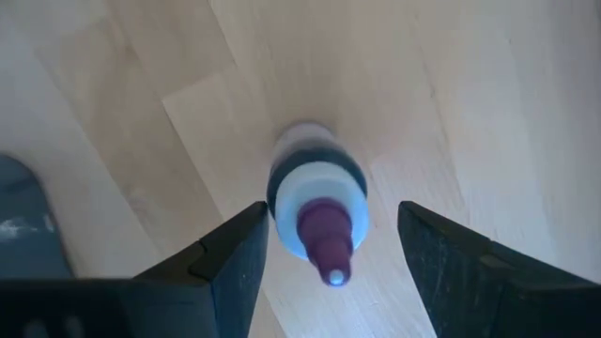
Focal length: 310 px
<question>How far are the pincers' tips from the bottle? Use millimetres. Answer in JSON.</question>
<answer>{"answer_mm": 22}</answer>
